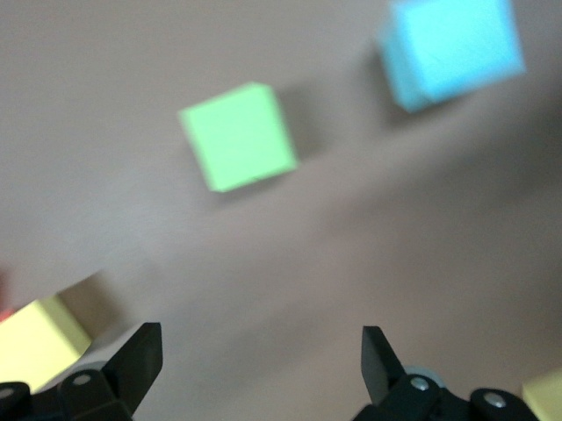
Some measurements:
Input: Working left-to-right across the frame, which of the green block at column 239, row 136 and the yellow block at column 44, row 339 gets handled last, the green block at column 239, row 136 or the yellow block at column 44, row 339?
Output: The green block.
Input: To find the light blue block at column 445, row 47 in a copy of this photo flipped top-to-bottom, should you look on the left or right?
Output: Right.
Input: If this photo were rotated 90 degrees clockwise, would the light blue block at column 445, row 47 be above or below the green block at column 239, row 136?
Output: Below.
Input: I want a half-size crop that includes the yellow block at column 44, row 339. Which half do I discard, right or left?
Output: Right.
